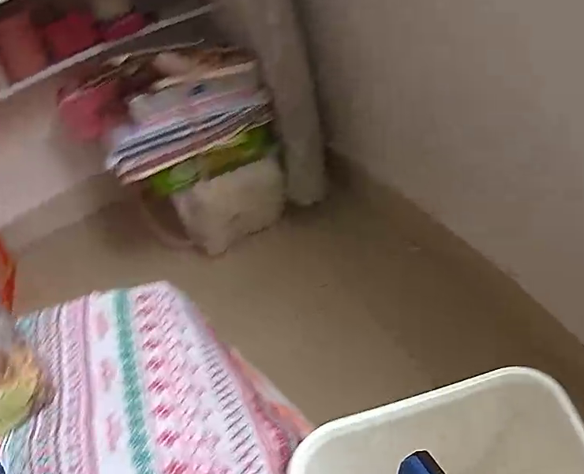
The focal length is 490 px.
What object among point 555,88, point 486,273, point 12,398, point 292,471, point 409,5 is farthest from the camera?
point 486,273

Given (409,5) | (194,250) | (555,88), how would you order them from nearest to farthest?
(555,88)
(409,5)
(194,250)

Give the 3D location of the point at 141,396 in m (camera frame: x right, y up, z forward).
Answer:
(-0.129, -0.137, 0.390)

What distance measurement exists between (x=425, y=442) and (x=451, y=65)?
1.644ft

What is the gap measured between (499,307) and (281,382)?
1.190ft

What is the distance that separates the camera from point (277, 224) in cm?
103.0

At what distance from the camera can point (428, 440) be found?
36.2 centimetres

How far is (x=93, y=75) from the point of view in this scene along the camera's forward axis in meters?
1.070

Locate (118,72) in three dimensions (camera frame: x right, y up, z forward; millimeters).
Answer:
(-325, 339, 886)

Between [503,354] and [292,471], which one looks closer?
[292,471]

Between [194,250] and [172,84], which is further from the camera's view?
[194,250]

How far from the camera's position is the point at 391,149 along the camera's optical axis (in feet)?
2.851

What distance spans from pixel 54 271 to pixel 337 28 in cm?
84.4

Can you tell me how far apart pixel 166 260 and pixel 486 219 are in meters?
0.650

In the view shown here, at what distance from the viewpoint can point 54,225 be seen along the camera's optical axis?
1224mm

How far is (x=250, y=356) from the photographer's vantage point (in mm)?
763

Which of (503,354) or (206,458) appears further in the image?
(503,354)

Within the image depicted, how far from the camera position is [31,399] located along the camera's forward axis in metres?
0.390

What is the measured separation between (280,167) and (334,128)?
16.1 centimetres

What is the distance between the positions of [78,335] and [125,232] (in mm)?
702

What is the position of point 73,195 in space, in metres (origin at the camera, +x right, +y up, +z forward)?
(-0.581, 0.129, 1.224)

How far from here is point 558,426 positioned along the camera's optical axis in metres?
0.315

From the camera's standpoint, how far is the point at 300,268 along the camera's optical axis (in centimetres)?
91.0
